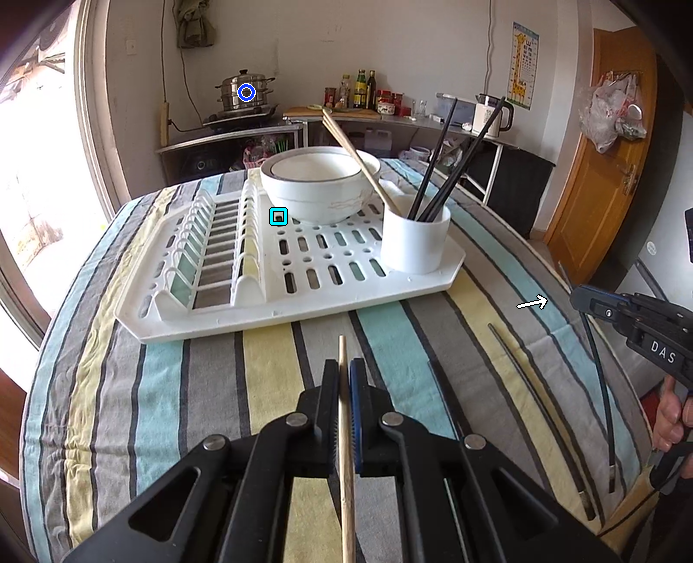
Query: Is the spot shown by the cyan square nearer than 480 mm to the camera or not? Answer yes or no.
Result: yes
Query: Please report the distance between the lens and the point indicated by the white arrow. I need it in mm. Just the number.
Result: 266
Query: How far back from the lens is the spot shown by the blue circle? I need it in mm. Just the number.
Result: 937
